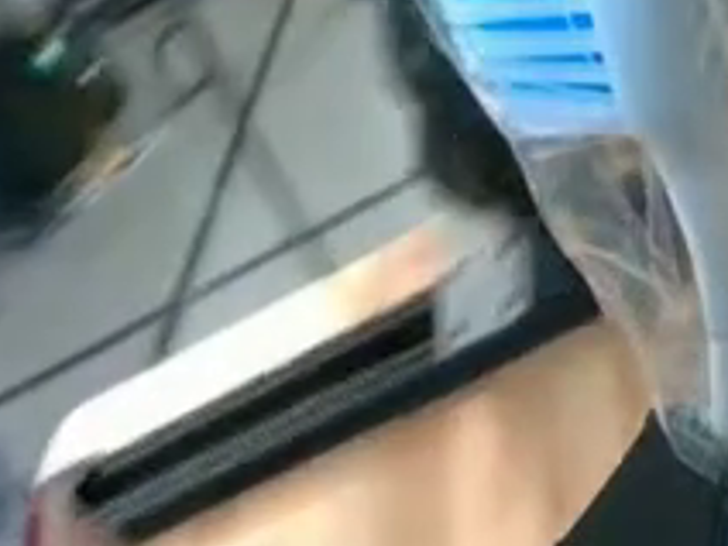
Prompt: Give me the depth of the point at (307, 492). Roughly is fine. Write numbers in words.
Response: Fifty-nine centimetres.

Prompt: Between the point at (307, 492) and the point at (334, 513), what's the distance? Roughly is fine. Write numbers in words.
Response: Three centimetres.

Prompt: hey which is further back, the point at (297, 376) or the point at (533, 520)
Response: The point at (297, 376).

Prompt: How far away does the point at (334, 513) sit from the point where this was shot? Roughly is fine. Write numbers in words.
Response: Fifty-six centimetres.

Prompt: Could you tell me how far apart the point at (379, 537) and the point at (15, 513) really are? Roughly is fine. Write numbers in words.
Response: Fifteen centimetres.

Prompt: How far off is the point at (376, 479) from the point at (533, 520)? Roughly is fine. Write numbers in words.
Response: Eleven centimetres.

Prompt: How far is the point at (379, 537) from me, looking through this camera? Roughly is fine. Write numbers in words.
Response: Fifty-two centimetres.

